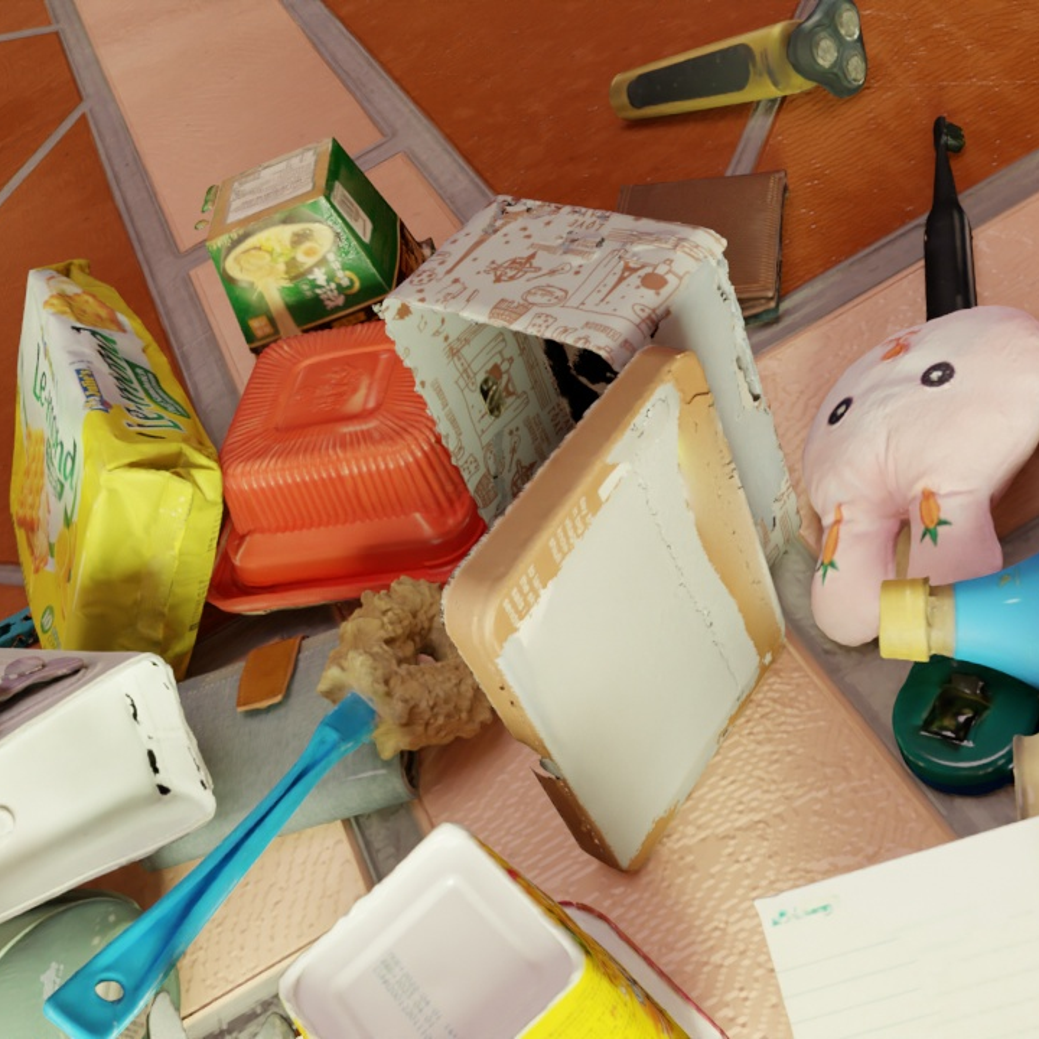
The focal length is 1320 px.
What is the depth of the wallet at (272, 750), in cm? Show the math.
Endpoints: (143, 863), (412, 789)
True size ≈ 12.9 cm
Apparent size = √((412 - 143)² + (863 - 789)²) = 279 px
Depth = focal length × true size / apparent size = 1320 × 12.9 / 279 = 61.0 cm
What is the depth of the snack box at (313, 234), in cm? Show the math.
Endpoints: (237, 322), (423, 244)
True size ≈ 12.3 cm
Apparent size = √((423 - 237)² + (322 - 244)²) = 202 px
Depth = focal length × true size / apparent size = 1320 × 12.3 / 202 = 80.4 cm
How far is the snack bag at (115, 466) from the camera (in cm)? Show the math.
Endpoints: (83, 260), (62, 648)
True size ≈ 20.7 cm
Apparent size = √((83 - 62)² + (648 - 260)²) = 389 px
Depth = focal length × true size / apparent size = 1320 × 20.7 / 389 = 70.2 cm
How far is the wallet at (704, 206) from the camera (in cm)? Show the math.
Endpoints: (616, 207), (784, 207)
True size ≈ 9.5 cm
Apparent size = 784 - 616 = 168 px
Depth = focal length × true size / apparent size = 1320 × 9.5 / 168 = 74.6 cm
